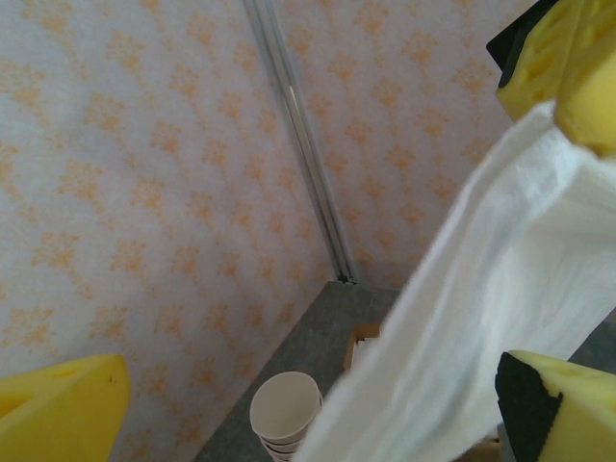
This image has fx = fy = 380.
Relative to the camera, point 476,351 sits at a depth of 0.097m.
Seen from the camera, point 387,180 lies at a depth of 0.754m.
Measured from the camera, point 443,72 is 0.585m away.
Measured point to point, point 476,351 and the bag @ 481,318 are 0.010m apart.
Between the bag @ 481,318 and point 339,57, the greater distance from the camera belongs to point 339,57.
Between point 301,173 and point 431,366, the one more in the foreground is point 431,366.
Along the camera's viewing axis, point 552,79 is 0.101m out.
Going straight from point 387,180 to point 431,366 covers 0.692m.
